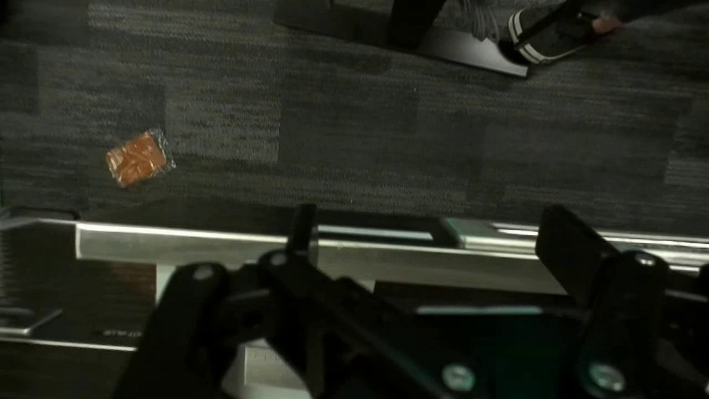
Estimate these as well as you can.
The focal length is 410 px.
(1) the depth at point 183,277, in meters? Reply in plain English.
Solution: Point 183,277 appears at a camera distance of 0.104 meters.
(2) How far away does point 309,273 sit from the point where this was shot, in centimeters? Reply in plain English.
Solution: The estimated depth of point 309,273 from the camera is 10.6 centimeters.
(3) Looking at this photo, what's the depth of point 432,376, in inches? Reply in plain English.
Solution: Point 432,376 is at a depth of 2.7 inches.
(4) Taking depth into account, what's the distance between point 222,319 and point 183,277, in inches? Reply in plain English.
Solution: Measured in 3D, the distance from point 222,319 to point 183,277 is 0.6 inches.
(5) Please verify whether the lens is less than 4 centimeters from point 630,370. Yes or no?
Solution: No.
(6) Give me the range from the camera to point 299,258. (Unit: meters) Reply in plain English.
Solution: Looking through the camera, point 299,258 is about 0.115 meters away.
